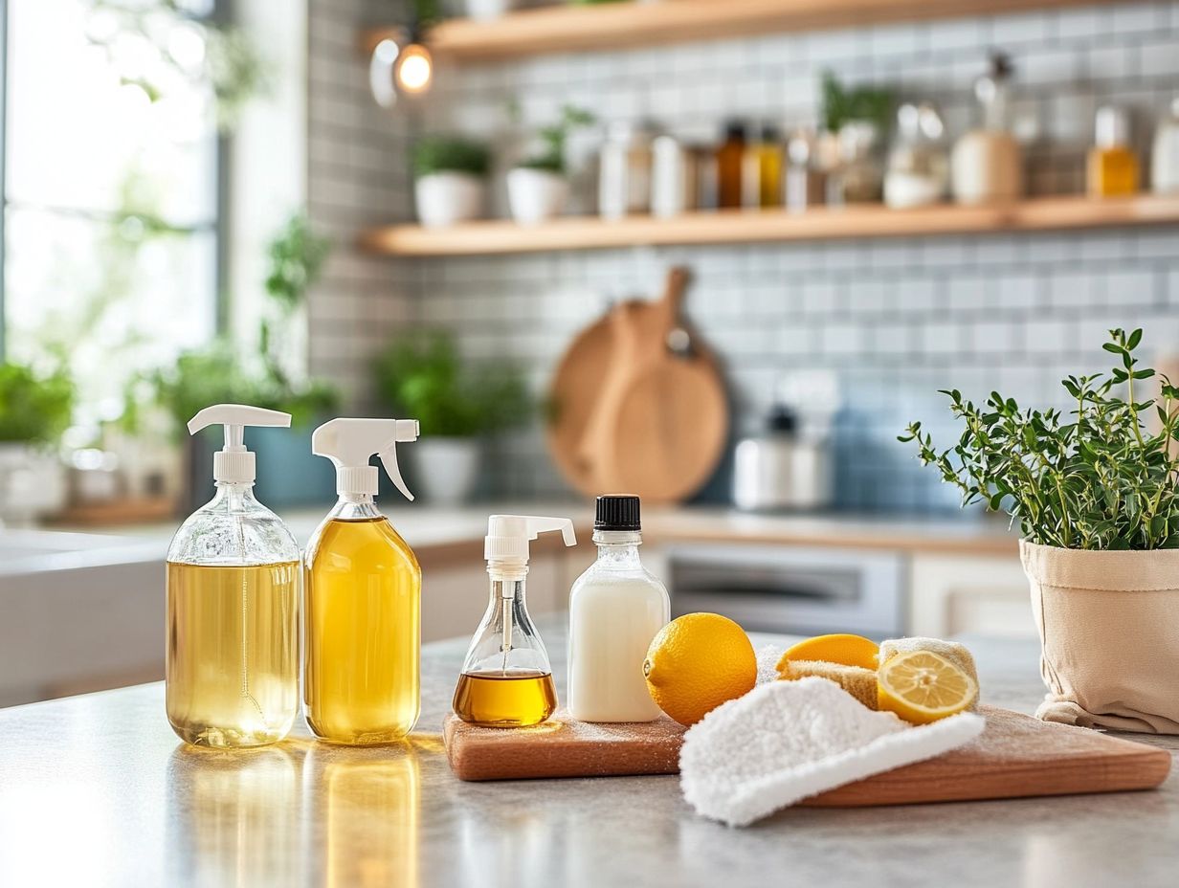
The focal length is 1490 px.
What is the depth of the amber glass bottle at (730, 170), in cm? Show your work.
Opposite edges: (733, 121), (726, 208)
Physical span: about 22.5 cm
Span in the image = sqrt((733 - 726)^2 + (208 - 121)^2) = 87 px
Depth = focal length * physical span / span in the image = 1490 * 22.5 / 87 = 385.3 cm
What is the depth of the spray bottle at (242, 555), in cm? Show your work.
Opposite edges: (233, 404), (233, 749)
Physical span: about 27.2 cm
Span in the image = 749 - 404 = 345 px
Depth = focal length * physical span / span in the image = 1490 * 27.2 / 345 = 117.5 cm
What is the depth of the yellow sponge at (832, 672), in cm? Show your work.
Opposite edges: (779, 674), (878, 707)
Physical span: about 8.1 cm
Span in the image = sqrt((878 - 779)^2 + (707 - 674)^2) = 104 px
Depth = focal length * physical span / span in the image = 1490 * 8.1 / 104 = 116.0 cm
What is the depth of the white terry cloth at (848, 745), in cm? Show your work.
Opposite edges: (698, 815), (979, 715)
Physical span: about 20.4 cm
Span in the image = sqrt((979 - 698)^2 + (815 - 715)^2) = 298 px
Depth = focal length * physical span / span in the image = 1490 * 20.4 / 298 = 102.0 cm
